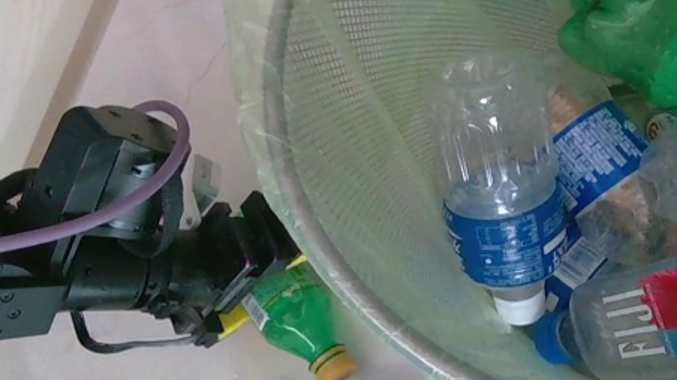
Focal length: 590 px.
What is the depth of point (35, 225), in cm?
31.4
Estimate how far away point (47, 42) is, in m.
0.75
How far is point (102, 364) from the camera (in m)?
0.58
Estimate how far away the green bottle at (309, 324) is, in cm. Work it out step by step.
Physical size ≈ 5.0 cm
Endpoints: (277, 347), (331, 310)
Size in the image = √((331 − 277)² + (347 − 310)²) = 65 px
Depth = focal length × physical size / size in the image = 590 × 5.0 / 65 = 45.4 cm
